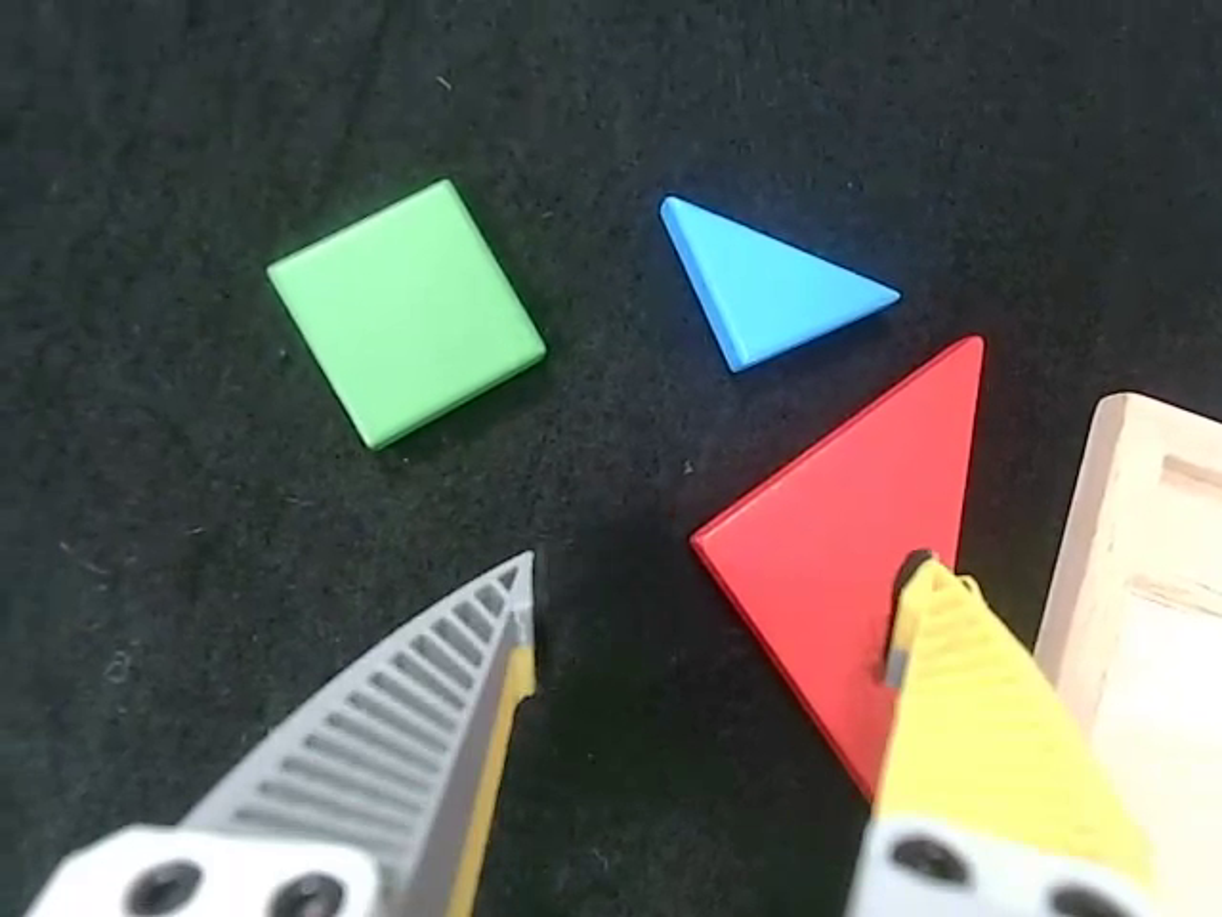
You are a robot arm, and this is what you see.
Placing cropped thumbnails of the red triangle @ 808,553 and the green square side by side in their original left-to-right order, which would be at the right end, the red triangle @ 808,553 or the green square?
the red triangle

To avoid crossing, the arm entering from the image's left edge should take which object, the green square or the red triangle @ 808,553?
the green square

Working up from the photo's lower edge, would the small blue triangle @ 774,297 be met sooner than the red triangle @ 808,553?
no

